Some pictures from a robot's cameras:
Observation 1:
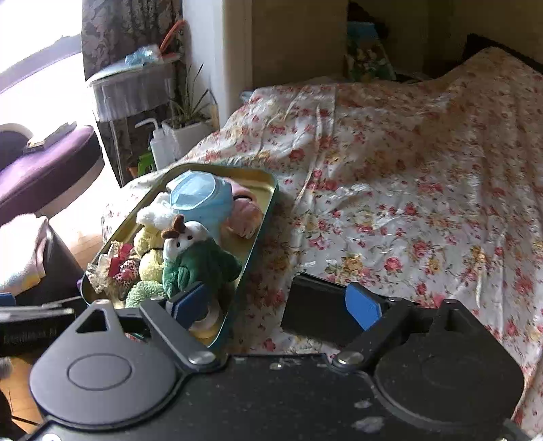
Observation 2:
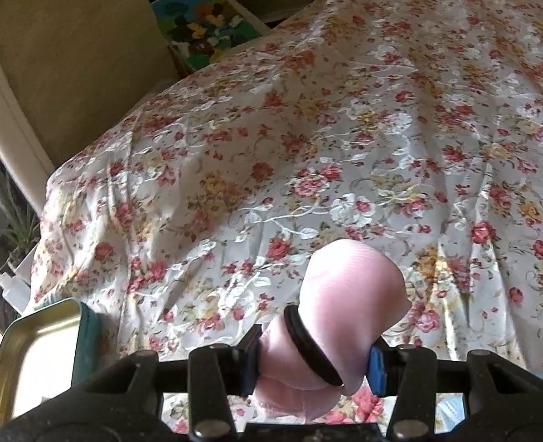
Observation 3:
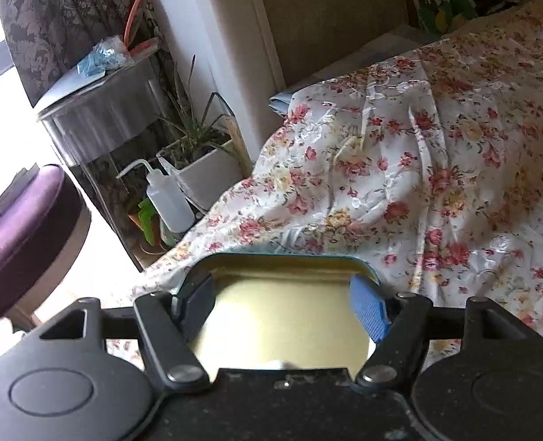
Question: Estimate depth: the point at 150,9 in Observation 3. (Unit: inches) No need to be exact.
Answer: The camera is 26 inches from the point at 150,9 in Observation 3.

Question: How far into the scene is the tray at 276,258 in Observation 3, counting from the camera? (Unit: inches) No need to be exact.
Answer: It's about 13 inches away.

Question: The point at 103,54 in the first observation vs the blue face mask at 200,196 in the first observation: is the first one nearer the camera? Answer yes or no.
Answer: No

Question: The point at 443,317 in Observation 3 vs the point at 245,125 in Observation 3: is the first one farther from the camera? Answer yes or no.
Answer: No

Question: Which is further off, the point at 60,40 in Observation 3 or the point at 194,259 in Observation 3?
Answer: The point at 60,40 in Observation 3, by depth.

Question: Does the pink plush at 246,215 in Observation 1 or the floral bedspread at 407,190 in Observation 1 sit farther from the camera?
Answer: It's the floral bedspread.

